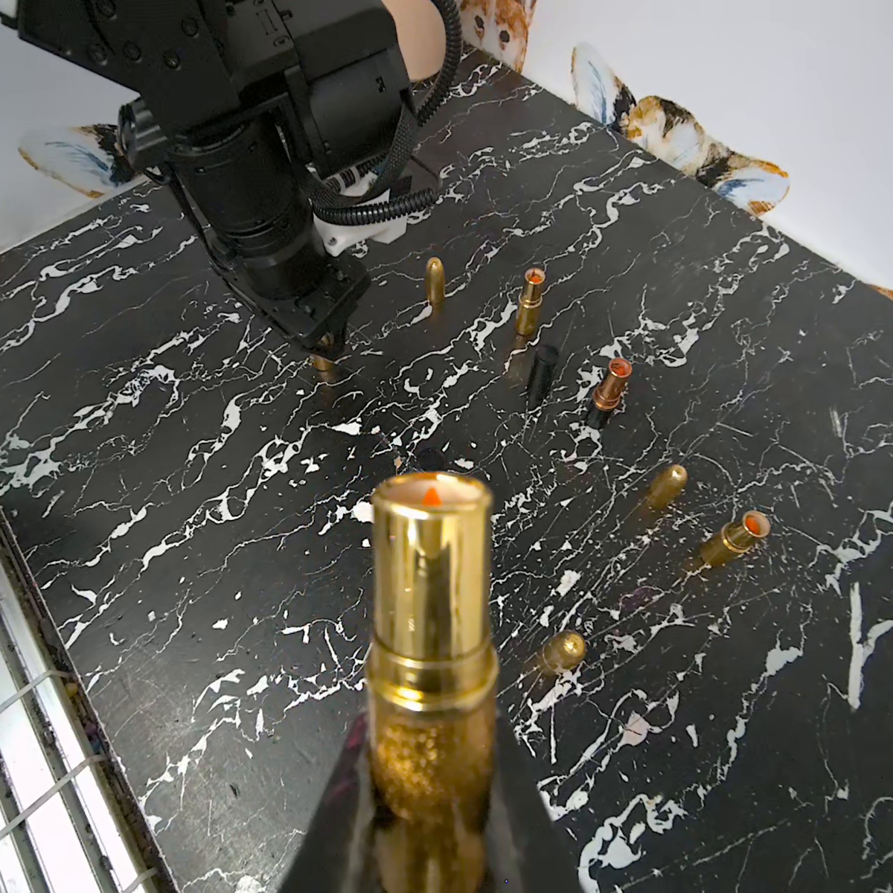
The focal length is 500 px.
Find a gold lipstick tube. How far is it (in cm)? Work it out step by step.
Position in the image: (423, 714)
Endpoints: (367, 682), (495, 682)
Apparent span = 495 - 367 = 128 px
Real span ≈ 1.8 cm
Depth = focal length × real span / apparent span = 500 × 1.8 / 128 = 7.0 cm
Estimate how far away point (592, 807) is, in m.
0.29
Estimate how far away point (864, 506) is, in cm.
37.8
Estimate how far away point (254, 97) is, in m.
0.23
